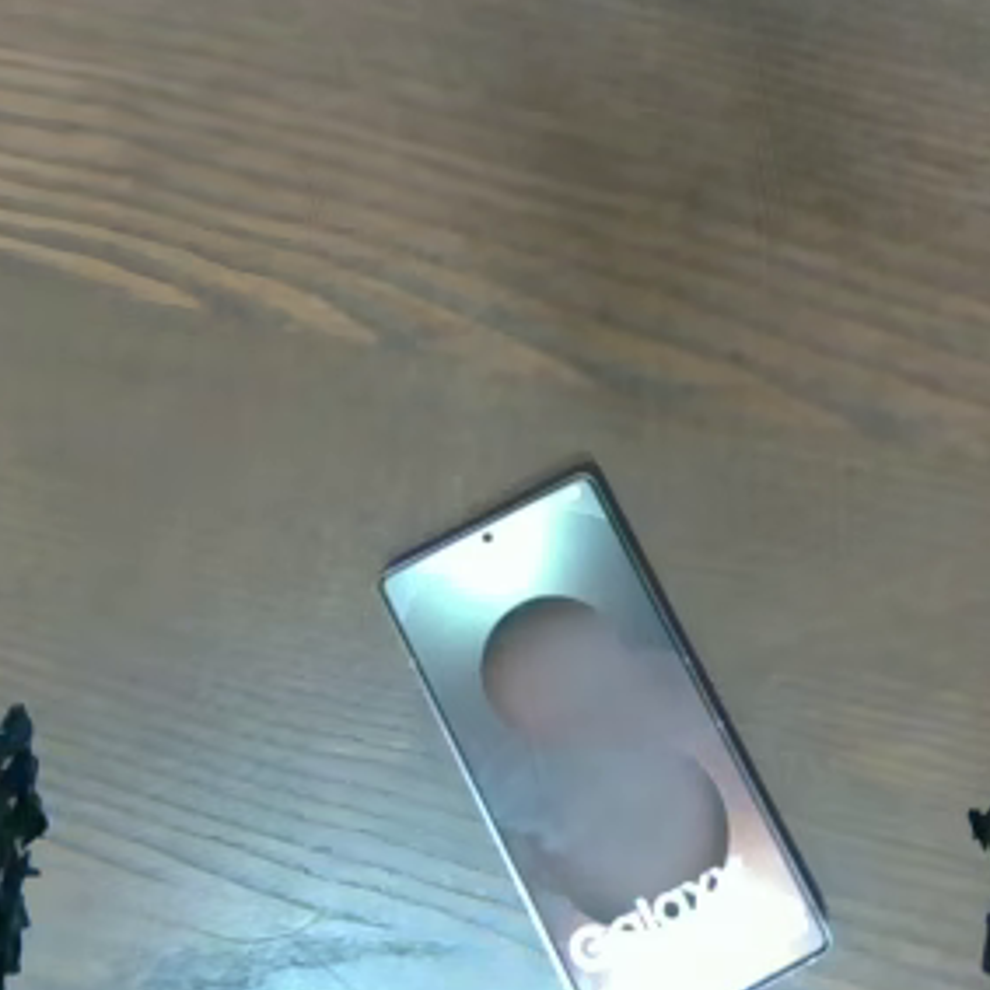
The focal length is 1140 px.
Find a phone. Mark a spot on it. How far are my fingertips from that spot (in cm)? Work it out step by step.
Where the fingertips would meet: pixel (525, 809), depth ≈ 9.5 cm
Phone: pixel (655, 865), depth ≈ 35.2 cm
Ahead = object depth − fingertip depth = 35.2 − 9.5 = 25.7 cm
Right of the fingertips ≈ 3.8 cm
Down from the fingertips ≈ 10.9 cm
Total distance = √(ahead² + right² + down²) = √(25.7² + 3.8² + 10.9²) = 28.2 cm
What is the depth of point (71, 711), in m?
0.36
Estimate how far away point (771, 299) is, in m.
0.39
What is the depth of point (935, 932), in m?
0.35
